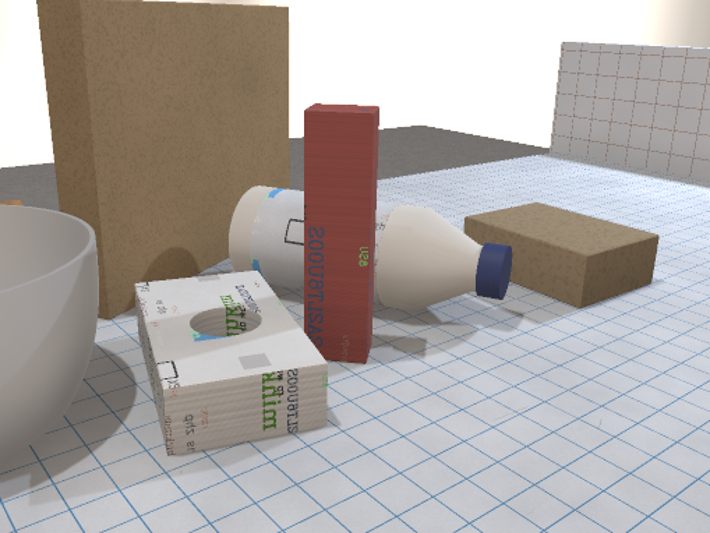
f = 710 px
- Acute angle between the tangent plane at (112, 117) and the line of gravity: 0°
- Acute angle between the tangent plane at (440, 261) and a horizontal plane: 72°
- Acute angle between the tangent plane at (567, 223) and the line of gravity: 90°
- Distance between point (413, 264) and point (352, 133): 9.5 centimeters
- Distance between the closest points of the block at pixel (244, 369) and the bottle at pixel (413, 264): 2.6 centimeters
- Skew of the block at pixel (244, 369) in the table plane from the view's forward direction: 22°
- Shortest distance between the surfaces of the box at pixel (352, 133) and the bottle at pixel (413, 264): 2.8 centimeters
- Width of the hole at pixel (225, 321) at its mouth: 3.2 centimeters
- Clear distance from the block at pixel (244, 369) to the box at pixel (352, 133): 0.9 centimeters
